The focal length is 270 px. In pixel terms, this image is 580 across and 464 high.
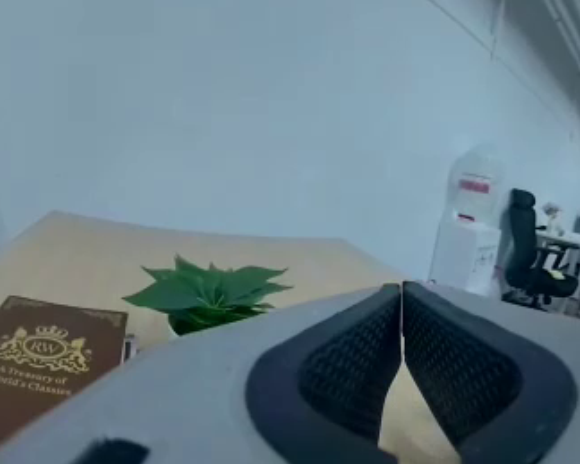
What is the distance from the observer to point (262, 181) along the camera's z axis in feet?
3.562

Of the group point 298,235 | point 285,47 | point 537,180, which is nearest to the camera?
point 285,47

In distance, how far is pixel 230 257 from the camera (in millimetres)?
815

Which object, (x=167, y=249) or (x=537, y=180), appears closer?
(x=167, y=249)

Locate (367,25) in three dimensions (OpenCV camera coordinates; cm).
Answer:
(30.8, -95.7, 99.2)

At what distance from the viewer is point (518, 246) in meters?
1.692

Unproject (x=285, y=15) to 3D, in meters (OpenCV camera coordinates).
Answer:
(-0.079, -0.840, 0.884)

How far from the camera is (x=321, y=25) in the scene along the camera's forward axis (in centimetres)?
93.7

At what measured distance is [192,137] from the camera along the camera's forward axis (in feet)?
3.145

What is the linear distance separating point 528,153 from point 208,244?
269.2 centimetres

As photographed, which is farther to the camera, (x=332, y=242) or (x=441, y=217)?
(x=441, y=217)

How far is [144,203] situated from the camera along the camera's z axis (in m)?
0.983

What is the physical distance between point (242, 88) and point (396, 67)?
0.783 meters

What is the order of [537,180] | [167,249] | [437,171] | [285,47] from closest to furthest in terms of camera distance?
[167,249] < [285,47] < [437,171] < [537,180]

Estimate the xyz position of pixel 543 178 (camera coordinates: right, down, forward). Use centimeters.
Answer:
(265.2, -41.3, 202.7)

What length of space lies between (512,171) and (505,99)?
0.653 m

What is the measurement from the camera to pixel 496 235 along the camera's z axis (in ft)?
4.485

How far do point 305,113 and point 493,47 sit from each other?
166.3 centimetres

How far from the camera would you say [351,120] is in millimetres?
1126

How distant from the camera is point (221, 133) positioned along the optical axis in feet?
3.219

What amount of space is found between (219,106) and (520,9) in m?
2.731

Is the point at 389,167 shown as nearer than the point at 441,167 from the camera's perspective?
Yes

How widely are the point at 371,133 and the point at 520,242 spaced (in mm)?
1619
